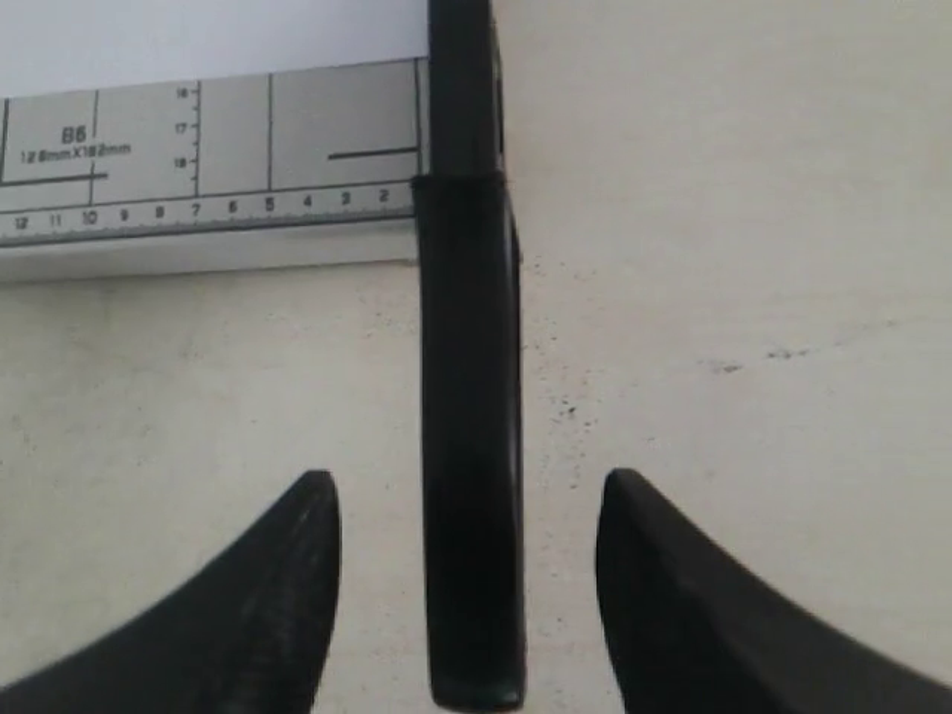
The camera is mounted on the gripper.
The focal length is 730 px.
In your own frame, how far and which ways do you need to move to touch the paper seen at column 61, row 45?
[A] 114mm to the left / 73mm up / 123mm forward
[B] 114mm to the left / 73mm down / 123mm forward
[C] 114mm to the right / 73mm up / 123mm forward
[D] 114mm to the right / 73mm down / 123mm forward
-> [A] 114mm to the left / 73mm up / 123mm forward
